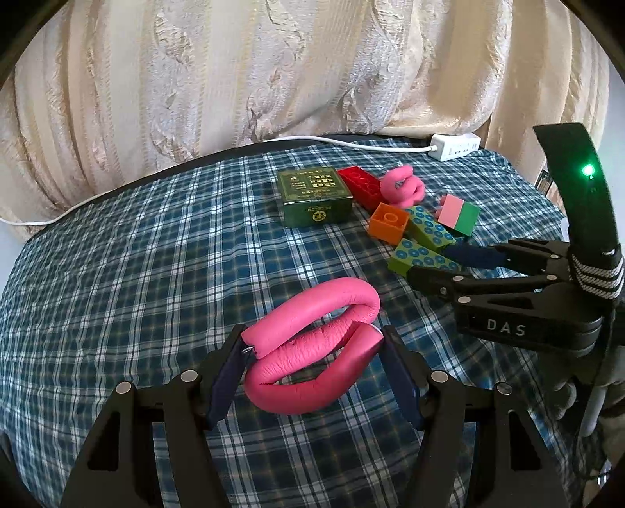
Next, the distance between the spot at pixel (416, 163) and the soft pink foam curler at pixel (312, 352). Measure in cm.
Approx. 35.6 cm.
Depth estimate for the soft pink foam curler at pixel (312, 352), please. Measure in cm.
Approx. 10.8 cm.
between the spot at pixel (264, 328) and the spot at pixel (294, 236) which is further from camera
The spot at pixel (294, 236).
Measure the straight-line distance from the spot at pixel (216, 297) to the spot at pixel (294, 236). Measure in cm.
Approx. 9.1 cm.
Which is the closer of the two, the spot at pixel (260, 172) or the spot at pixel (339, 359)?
The spot at pixel (339, 359).
